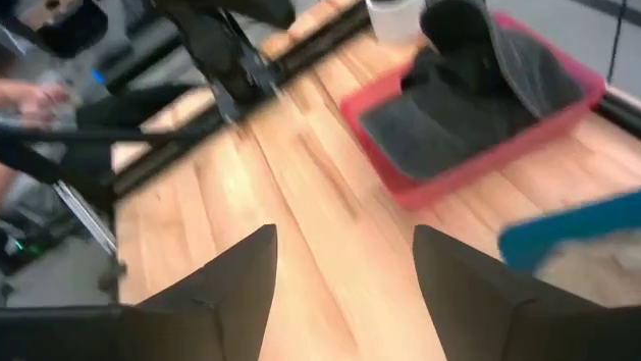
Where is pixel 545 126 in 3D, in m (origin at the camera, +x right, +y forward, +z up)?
(0.246, 0.360, 0.058)

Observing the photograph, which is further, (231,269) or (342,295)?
(342,295)

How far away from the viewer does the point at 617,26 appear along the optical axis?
1352 mm

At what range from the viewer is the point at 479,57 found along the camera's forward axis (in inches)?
15.49

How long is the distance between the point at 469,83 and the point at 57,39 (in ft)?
1.259

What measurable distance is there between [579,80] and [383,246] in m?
0.290

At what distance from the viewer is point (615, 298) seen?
0.257 m

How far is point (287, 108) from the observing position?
61.7 cm

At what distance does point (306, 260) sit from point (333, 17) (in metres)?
0.495

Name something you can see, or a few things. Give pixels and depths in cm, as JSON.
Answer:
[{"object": "white cup", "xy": [394, 15], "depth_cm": 53.9}, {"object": "dark hat", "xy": [473, 89], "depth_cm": 38.5}]

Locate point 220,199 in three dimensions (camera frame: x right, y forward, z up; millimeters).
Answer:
(-173, 570, -33)

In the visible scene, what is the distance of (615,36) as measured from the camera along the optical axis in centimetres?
132.8

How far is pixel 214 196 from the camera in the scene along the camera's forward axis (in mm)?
578

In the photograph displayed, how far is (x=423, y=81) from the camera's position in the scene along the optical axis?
42.1cm

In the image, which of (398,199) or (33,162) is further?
(33,162)

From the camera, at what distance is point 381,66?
575mm

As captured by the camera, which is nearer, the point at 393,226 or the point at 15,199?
the point at 393,226

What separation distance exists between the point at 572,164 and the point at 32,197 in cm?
145.2
